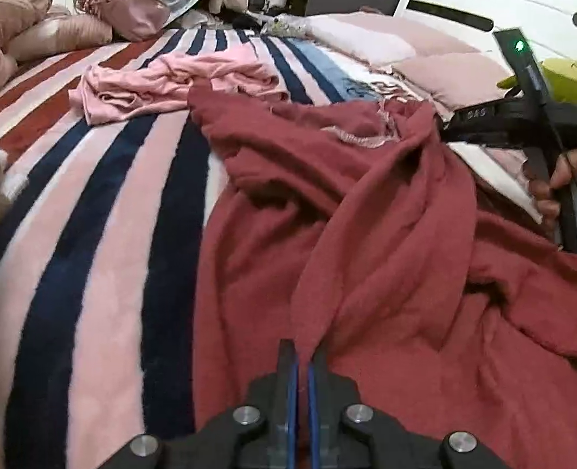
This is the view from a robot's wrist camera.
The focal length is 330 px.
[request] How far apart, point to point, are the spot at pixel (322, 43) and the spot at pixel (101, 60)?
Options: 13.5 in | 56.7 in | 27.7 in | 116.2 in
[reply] 27.7 in
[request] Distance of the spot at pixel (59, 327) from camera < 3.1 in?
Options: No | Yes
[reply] No
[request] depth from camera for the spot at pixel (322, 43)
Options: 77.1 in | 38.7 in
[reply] 38.7 in
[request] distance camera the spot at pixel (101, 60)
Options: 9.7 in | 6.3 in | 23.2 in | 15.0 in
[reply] 23.2 in
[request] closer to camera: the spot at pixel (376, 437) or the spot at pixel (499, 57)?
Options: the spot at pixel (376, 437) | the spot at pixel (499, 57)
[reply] the spot at pixel (376, 437)
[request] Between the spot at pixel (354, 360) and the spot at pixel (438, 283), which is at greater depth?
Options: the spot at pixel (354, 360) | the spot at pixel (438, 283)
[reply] the spot at pixel (438, 283)
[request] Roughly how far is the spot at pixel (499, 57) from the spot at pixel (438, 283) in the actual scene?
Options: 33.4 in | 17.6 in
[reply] 33.4 in
